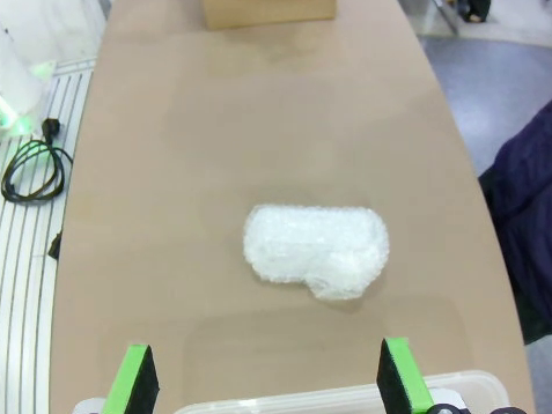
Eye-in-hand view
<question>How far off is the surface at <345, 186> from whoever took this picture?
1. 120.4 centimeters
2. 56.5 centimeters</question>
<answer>2</answer>
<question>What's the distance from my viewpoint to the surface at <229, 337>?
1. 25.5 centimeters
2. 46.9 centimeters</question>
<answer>2</answer>
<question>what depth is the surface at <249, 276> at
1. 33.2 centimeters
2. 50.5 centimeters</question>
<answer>2</answer>
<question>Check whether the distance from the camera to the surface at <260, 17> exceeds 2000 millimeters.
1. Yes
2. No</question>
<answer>2</answer>
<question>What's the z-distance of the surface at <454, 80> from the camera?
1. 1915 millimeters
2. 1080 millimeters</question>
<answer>1</answer>
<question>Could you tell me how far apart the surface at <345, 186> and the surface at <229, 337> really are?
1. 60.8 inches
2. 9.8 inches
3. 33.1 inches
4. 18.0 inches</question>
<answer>2</answer>
